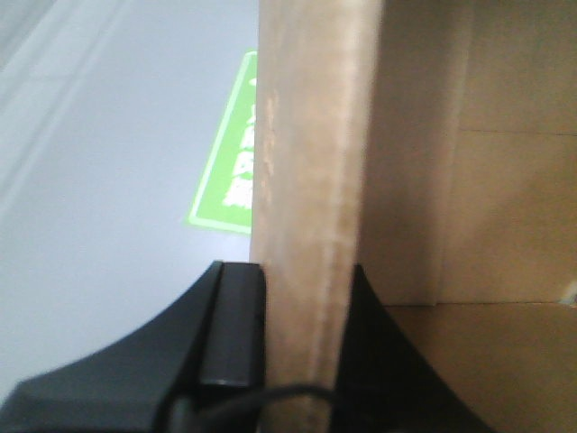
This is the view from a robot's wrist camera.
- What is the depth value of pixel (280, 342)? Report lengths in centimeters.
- About 8.3cm from the camera.
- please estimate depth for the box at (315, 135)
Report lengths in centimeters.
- Approximately 7.5cm.
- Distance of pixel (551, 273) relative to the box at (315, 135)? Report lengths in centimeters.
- About 34.6cm.
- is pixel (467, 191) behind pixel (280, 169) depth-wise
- Yes
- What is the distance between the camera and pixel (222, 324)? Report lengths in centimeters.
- Roughly 9.0cm from the viewpoint.
